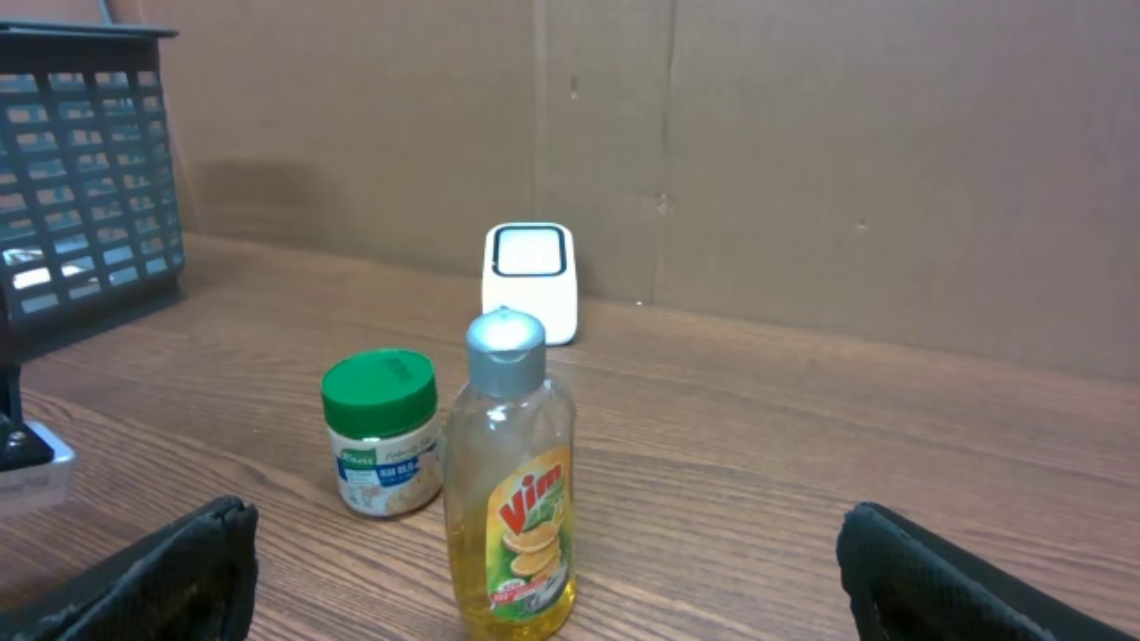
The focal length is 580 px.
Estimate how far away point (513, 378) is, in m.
0.221
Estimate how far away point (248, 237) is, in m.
0.888
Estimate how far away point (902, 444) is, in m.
0.422
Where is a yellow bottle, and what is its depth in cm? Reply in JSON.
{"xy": [508, 433], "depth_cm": 22.8}
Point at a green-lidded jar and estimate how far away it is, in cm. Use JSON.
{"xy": [378, 385], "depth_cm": 33.4}
